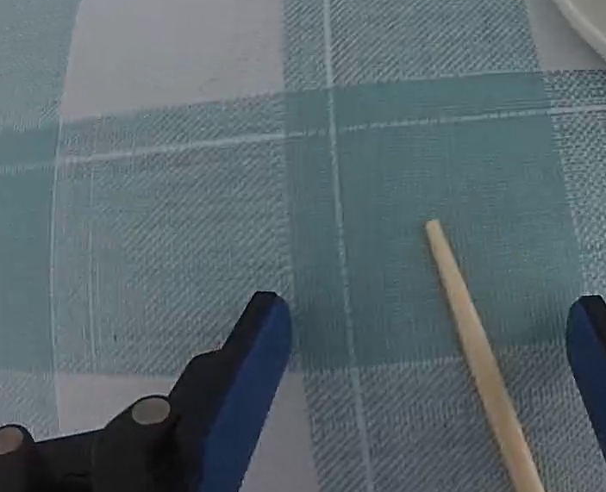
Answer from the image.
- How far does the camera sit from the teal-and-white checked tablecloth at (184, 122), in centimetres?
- 14.6 centimeters
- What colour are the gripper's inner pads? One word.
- Blue
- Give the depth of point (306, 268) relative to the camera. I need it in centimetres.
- 13.5 centimeters
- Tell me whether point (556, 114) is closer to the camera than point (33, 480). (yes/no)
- no
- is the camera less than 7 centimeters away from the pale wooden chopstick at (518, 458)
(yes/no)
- no
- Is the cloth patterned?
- Yes, the cloth has a pattern of checks.
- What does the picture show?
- A thin, pale wooden stick lies on a teal and white checked cloth between the gripper's fingers, with the edge of a white object in the top right corner.
